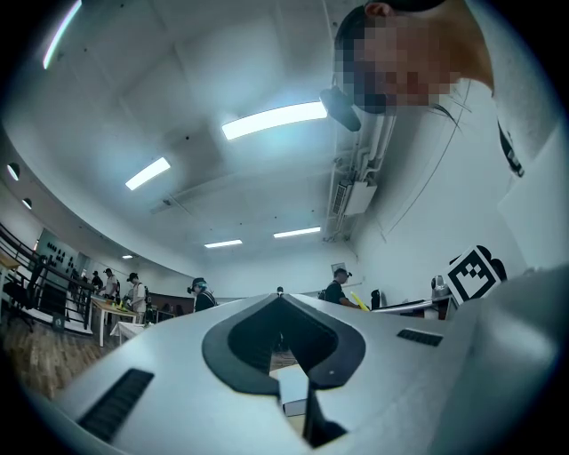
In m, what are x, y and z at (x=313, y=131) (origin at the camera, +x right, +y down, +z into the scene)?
(0.533, -1.723, 2.065)

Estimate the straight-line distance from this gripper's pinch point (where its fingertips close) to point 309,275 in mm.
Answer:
4608

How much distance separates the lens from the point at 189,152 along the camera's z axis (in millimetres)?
2119

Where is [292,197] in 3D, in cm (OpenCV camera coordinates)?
(23.6, -74.4, 332.6)

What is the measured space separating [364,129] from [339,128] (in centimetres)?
47.2

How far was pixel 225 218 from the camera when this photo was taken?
12.200 ft

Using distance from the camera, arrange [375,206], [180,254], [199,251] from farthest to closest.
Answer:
[199,251]
[180,254]
[375,206]

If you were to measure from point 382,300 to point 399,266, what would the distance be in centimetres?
124.5

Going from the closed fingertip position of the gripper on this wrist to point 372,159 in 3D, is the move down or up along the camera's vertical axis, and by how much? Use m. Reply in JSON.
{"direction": "up", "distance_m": 1.085}

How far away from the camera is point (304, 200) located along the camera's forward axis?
3.435 m

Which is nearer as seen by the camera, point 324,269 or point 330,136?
point 330,136

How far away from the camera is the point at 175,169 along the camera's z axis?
232.5 centimetres

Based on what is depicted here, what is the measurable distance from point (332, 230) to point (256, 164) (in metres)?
3.172

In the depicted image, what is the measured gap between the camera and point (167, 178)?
7.990 feet

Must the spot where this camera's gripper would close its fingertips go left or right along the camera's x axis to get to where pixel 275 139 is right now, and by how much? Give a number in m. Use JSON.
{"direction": "left", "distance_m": 0.160}

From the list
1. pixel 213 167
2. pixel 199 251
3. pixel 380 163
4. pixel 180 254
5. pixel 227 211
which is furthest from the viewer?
pixel 199 251

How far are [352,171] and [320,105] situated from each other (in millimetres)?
1559

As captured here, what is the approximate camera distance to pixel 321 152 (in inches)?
95.49

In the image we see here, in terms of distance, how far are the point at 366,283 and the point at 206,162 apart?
527.9 cm

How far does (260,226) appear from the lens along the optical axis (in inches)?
164.31

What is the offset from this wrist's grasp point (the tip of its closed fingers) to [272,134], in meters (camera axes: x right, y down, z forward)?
(-0.203, -1.690, 1.974)

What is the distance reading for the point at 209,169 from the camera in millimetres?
2503

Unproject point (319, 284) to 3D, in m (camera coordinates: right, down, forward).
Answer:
(1.195, 1.922, 4.155)

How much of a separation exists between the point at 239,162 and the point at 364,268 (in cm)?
446.5

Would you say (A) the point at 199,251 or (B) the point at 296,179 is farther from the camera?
(A) the point at 199,251

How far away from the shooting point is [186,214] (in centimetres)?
338.8

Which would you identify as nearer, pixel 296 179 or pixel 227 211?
pixel 296 179
